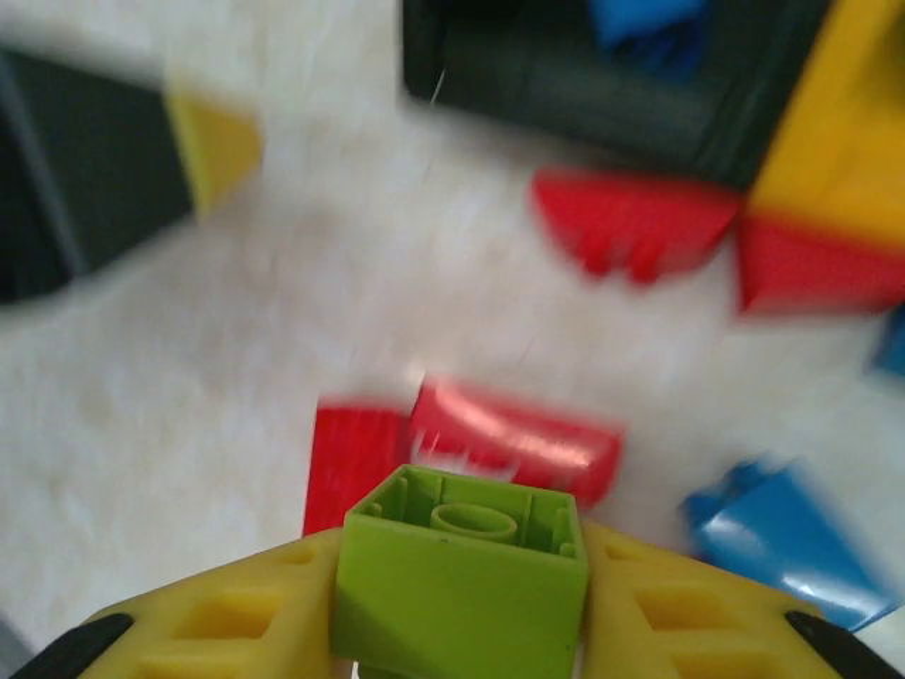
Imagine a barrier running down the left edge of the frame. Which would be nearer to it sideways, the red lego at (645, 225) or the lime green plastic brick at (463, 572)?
the lime green plastic brick
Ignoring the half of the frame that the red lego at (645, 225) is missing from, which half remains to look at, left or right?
right
